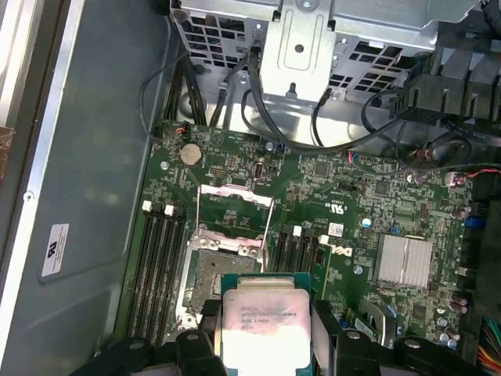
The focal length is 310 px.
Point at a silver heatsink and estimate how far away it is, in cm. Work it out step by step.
Location: (404, 258)
Edge pixels: (377, 257), (429, 265)
Size in the image = sqrt((429 - 377)**2 + (265 - 257)**2) = 53 px
Real size ~ 4.5 cm
Distance = focal length * real size / size in the image = 310 * 4.5 / 53 = 26.3 cm
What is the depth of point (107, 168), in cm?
22.2
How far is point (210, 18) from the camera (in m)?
0.229
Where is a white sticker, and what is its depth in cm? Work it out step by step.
Location: (58, 236)
Edge pixels: (50, 274), (60, 224)
Size in the image = sqrt((60 - 50)**2 + (274 - 224)**2) = 51 px
Real size ~ 3.0 cm
Distance = focal length * real size / size in the image = 310 * 3.0 / 51 = 18.2 cm
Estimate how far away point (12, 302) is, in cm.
14.1
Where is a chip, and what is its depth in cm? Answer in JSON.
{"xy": [381, 186], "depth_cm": 28.9}
